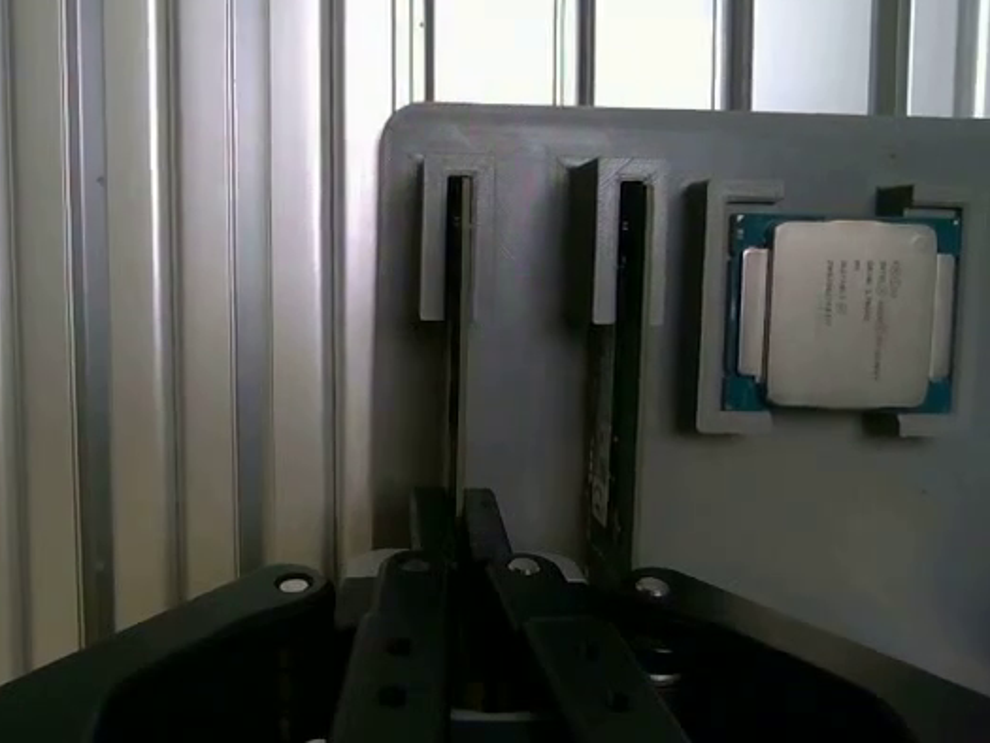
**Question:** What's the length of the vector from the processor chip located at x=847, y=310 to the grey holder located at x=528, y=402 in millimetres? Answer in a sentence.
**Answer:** I get 73 mm.

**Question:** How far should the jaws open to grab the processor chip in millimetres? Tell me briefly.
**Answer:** Something like 38 mm.

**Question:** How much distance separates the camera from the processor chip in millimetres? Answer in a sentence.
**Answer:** I'd estimate 163 mm.

